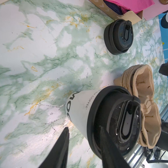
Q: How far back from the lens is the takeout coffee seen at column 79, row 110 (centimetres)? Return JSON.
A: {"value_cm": 13.1}
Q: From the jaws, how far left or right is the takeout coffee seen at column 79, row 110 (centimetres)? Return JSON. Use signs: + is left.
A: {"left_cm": 0.5}
